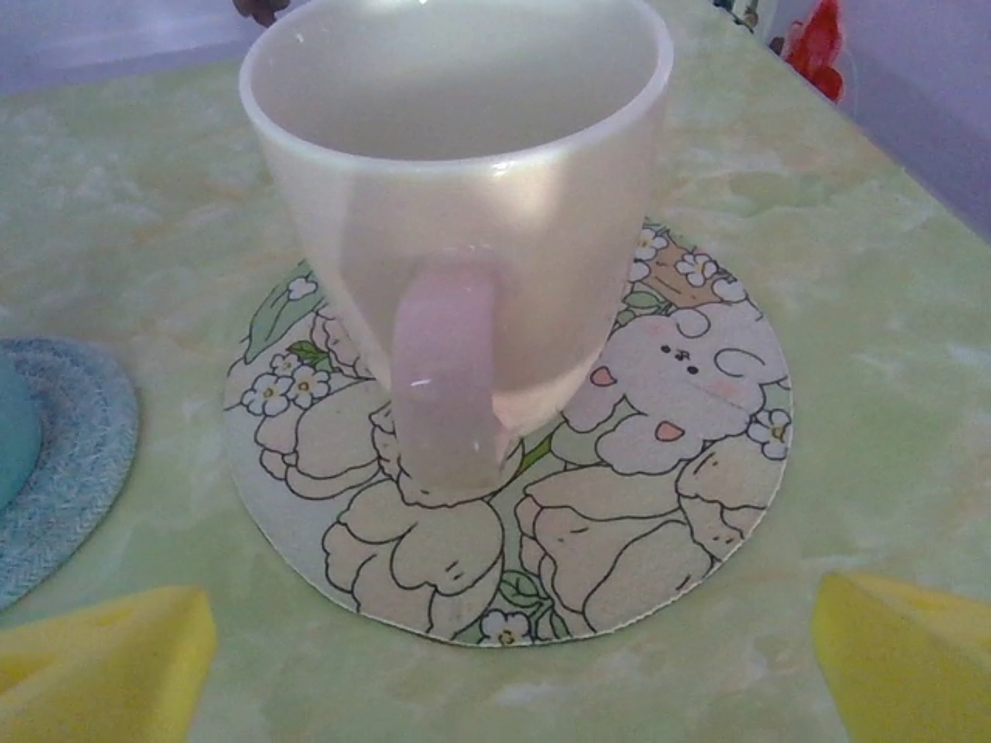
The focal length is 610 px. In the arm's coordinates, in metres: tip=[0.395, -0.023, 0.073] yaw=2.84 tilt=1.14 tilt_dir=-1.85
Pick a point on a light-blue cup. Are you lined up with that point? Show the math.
Light-blue cup: at (19, 410)
Spot straight below the gripper: (525, 698)
Offset right in the image ≈ -0.141 m
Offset up in the image ≈ 0.069 m
Image right, in the arm's axes = (cos(yaw), sin(yaw)) = (cos(2.84), sin(2.84)) = (-0.955, 0.297)
Image up, in the arm's axes = (-sin(yaw), cos(yaw)) = (-0.297, -0.955)
Move = offset right * image right + offset up * image up = -0.141 * (-0.955, 0.297) + 0.069 * (-0.297, -0.955) = (0.114, -0.108) m
New position = tip + move = (0.395, -0.023) + (0.114, -0.108) = (0.509, -0.131) m
Distance to move = sqrt(0.114^2 + (-0.108)^2) = 0.157 m
Lined up (within 0.02 m)? 0.157 >= 0.02, so no
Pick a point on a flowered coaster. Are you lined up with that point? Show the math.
Flowered coaster: at (624, 502)
Spot straight below the gripper: (525, 698)
Offset right in the image ≈ 0.029 m
Offset up in the image ≈ 0.048 m
Image right, in the arm's axes = (cos(yaw), sin(yaw)) = (cos(2.84), sin(2.84)) = (-0.955, 0.297)
Image up, in the arm's axes = (-sin(yaw), cos(yaw)) = (-0.297, -0.955)
Move = offset right * image right + offset up * image up = 0.029 * (-0.955, 0.297) + 0.048 * (-0.297, -0.955) = (-0.042, -0.037) m
New position = tip + move = (0.395, -0.023) + (-0.042, -0.037) = (0.353, -0.060) m
Distance to move = sqrt((-0.042)^2 + (-0.037)^2) = 0.056 m
Lined up (within 0.02 m)? 0.056 >= 0.02, so no
